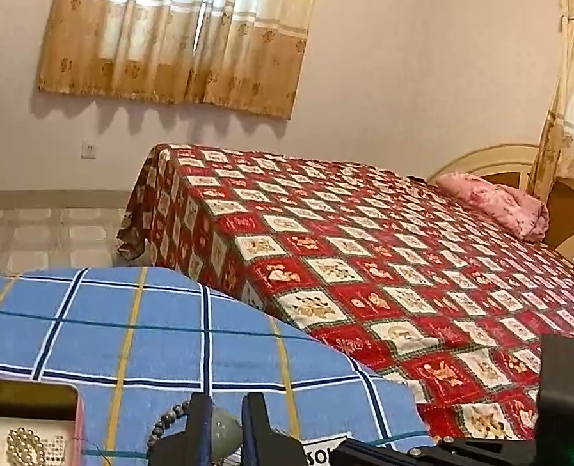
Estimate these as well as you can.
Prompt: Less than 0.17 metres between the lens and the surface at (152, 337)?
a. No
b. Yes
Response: a

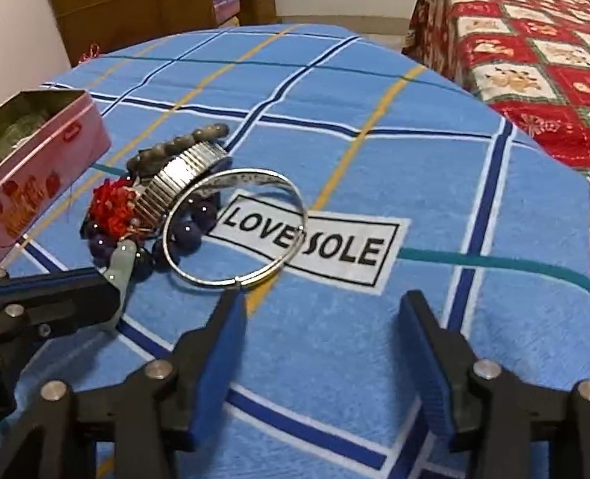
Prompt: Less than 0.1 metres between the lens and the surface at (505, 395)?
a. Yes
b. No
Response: a

